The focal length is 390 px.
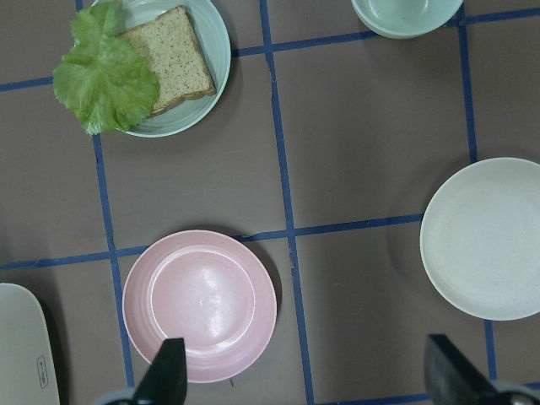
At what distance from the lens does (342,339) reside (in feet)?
1.708

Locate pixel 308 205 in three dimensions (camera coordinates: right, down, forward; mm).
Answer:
(47, 2, 513)

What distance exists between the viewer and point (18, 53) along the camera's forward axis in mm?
523

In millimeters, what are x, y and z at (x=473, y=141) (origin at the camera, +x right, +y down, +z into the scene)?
(257, -80, 498)

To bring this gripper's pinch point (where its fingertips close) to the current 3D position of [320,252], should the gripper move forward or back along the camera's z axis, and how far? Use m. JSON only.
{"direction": "forward", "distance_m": 0.356}

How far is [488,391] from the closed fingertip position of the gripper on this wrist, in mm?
69

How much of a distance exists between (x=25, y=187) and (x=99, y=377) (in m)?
0.280

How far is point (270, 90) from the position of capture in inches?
20.02

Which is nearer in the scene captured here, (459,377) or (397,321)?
(459,377)

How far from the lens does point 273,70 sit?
50.7cm

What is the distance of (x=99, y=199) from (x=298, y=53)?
327mm

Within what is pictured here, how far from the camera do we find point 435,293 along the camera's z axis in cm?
51.0

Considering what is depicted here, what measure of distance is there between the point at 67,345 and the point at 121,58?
1.283 ft

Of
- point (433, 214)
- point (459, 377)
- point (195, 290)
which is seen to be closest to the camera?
point (459, 377)

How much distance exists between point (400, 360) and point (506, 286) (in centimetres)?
16.7

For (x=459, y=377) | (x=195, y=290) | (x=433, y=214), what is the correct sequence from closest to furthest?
(x=459, y=377) < (x=433, y=214) < (x=195, y=290)

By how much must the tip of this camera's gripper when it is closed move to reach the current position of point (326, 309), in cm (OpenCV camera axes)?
(5.9, 8.2, 35.9)

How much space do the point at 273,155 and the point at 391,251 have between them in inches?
7.80

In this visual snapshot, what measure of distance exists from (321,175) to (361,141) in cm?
6.8

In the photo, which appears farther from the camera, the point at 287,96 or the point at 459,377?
the point at 287,96

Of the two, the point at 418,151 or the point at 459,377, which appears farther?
the point at 418,151

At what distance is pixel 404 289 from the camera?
51.2 cm

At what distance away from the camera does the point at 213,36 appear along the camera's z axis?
0.496m

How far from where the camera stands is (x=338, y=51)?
0.502 meters

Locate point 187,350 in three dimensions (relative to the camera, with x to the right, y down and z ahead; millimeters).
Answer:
(-114, 197, 526)

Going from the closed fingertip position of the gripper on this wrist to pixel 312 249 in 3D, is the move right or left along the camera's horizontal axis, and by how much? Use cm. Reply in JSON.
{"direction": "right", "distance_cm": 4.1}

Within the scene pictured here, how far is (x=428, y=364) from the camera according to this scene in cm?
14.4
